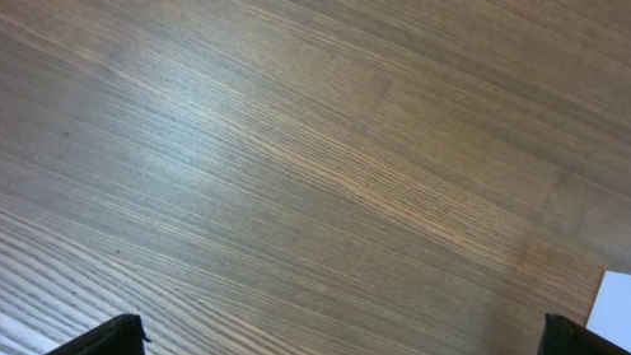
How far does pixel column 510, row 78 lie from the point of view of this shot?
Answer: 34.1 centimeters.
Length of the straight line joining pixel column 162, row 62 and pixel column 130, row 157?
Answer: 7.7 centimeters.
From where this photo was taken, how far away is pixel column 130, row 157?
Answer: 32.4 centimeters.
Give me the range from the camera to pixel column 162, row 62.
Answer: 33.3 centimeters.
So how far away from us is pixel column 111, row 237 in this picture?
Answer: 31.7 centimeters.
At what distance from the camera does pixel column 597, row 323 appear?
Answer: 30.9 centimeters.
